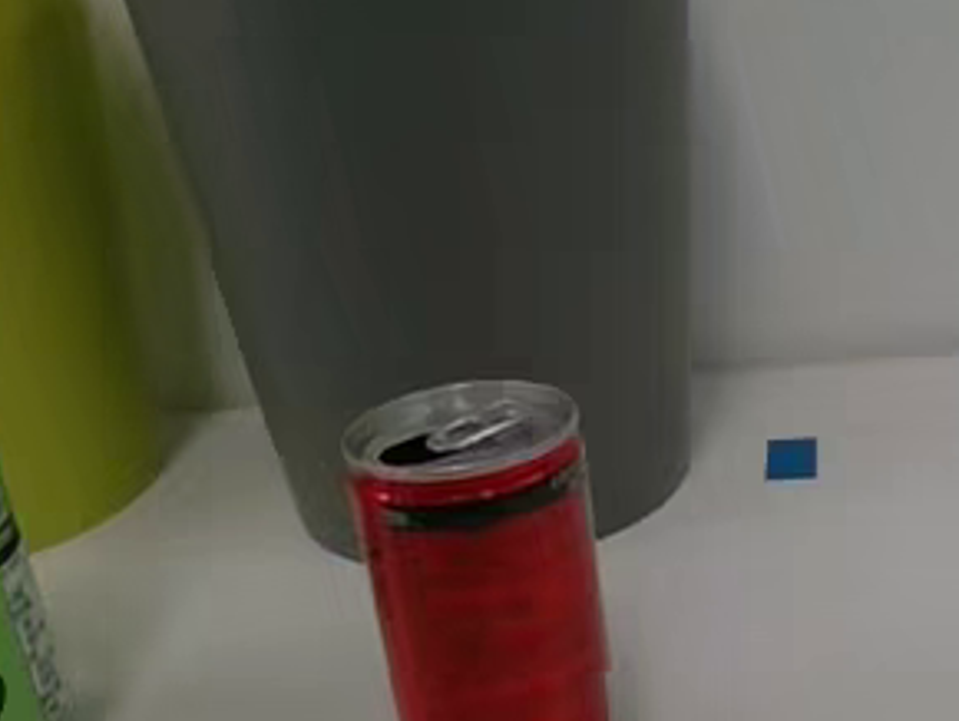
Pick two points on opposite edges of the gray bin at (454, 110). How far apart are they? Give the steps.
Actual size ≈ 16.5 cm
Edges: (208, 233), (686, 165)
Size in the image = √((686 − 208)² + (233 − 165)²) = 483 px
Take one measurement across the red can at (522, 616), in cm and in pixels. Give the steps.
Actual size ≈ 4.9 cm
Edges: (386, 638), (599, 605)
Size in the image = √((599 − 386)² + (638 − 605)²) = 216 px
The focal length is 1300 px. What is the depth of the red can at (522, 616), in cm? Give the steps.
Distance from the camera = focal length × actual size ÷ size in the image = 1300 × 4.9 ÷ 216 = 29.5 cm
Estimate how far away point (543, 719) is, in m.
0.293
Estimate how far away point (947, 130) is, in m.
0.540
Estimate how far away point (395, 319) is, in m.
0.417
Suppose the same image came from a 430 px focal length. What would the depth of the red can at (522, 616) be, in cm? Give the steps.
Distance from the camera = focal length × actual size ÷ size in the image = 430 × 4.9 ÷ 216 = 9.8 cm
